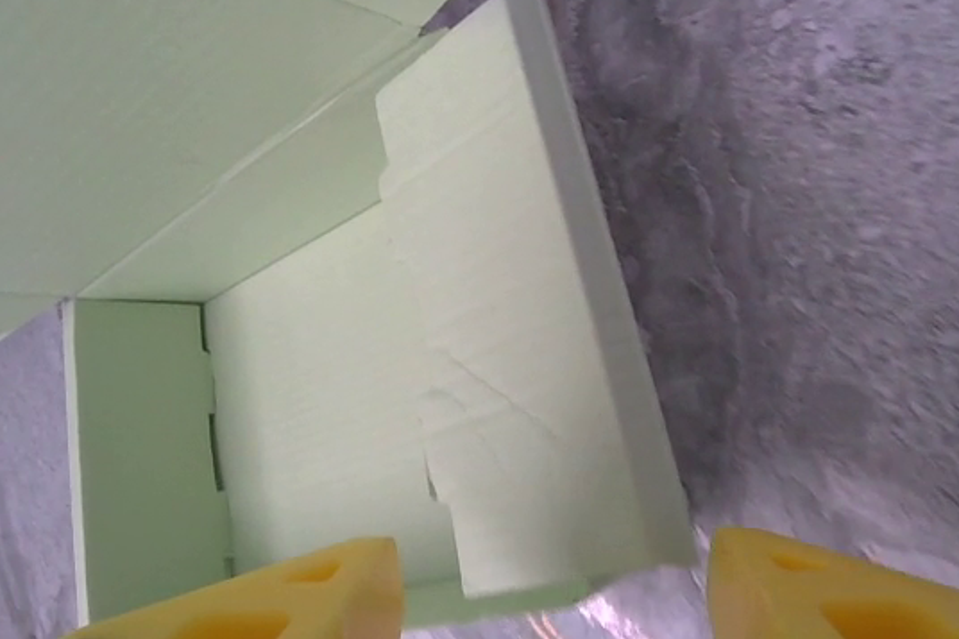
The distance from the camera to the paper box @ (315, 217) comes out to 7.3 inches.
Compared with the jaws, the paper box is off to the left.
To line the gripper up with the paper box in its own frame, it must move 0.5 inches up.
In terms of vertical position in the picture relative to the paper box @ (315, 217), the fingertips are further down.
